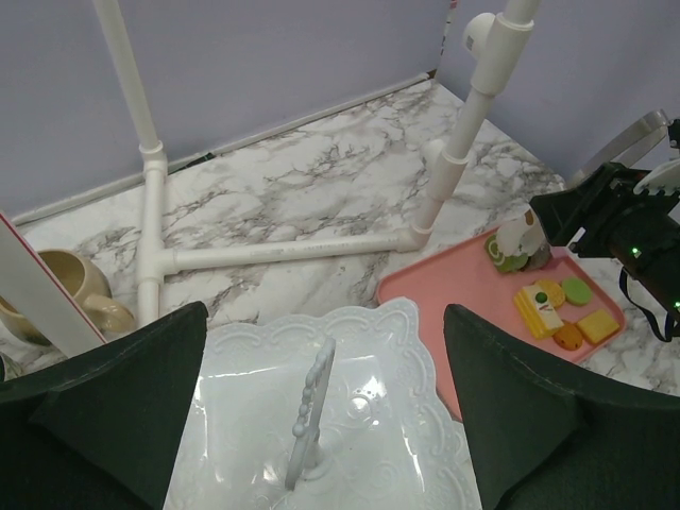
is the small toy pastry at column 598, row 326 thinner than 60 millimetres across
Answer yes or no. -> yes
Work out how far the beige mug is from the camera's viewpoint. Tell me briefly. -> Close to 456 millimetres.
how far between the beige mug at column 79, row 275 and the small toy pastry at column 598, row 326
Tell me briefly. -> They're about 653 millimetres apart.
